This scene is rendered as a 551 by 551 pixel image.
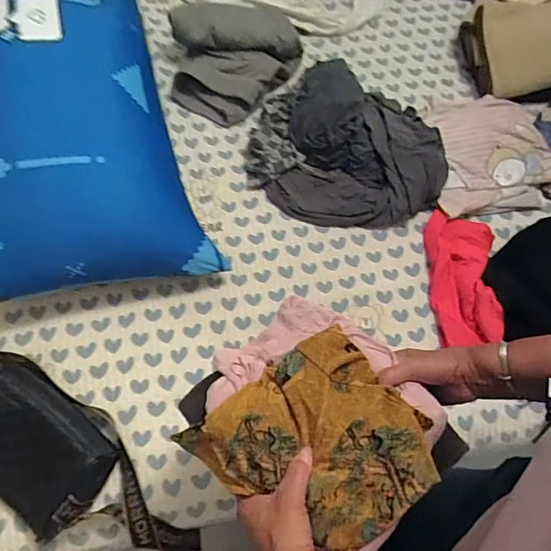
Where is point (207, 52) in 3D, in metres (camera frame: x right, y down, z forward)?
(-0.160, -0.524, 1.101)

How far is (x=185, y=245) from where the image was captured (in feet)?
2.686

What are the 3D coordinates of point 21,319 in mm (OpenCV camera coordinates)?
(-458, 78, 842)

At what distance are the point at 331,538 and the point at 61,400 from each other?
49.4 centimetres

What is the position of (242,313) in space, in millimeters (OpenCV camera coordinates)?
(-63, 71, 886)

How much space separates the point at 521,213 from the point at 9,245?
3.343 feet

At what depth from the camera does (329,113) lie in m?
1.029

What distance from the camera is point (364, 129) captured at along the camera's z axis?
103.0 cm

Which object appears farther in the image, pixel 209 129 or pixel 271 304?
pixel 209 129

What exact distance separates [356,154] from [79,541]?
874 mm

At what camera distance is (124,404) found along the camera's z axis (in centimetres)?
79.8

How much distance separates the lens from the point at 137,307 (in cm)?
87.6

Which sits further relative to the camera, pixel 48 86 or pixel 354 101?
pixel 354 101

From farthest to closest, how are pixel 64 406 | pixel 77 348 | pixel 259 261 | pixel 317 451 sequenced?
1. pixel 259 261
2. pixel 77 348
3. pixel 64 406
4. pixel 317 451

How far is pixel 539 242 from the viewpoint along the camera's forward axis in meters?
0.900

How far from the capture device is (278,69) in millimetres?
1125

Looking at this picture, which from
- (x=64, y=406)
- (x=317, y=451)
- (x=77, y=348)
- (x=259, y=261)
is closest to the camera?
(x=317, y=451)

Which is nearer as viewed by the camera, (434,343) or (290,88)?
(434,343)

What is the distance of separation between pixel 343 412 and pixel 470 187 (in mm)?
712

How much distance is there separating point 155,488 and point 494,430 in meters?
0.597

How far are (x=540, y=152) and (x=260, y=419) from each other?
96.1 centimetres

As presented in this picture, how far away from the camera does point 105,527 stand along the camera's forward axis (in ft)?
2.439

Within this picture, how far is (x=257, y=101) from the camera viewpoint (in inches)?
43.57
